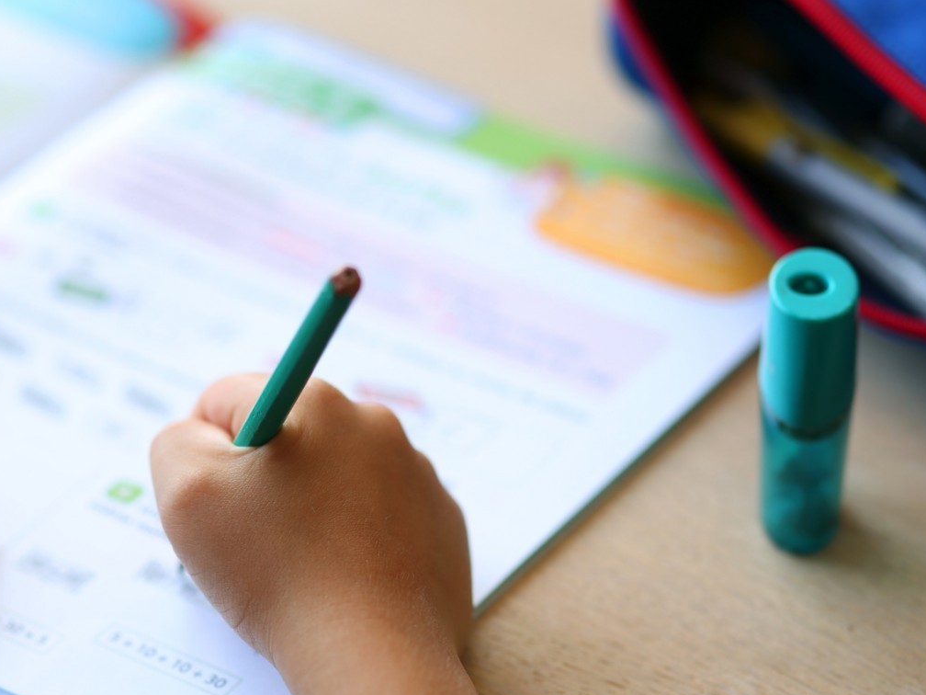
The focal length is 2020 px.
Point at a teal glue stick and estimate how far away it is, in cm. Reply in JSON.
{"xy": [806, 396], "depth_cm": 52.2}
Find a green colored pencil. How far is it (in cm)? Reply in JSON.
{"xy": [299, 359], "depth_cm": 47.5}
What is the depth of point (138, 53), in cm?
76.5
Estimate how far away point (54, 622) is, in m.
0.542
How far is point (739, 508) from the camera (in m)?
0.575
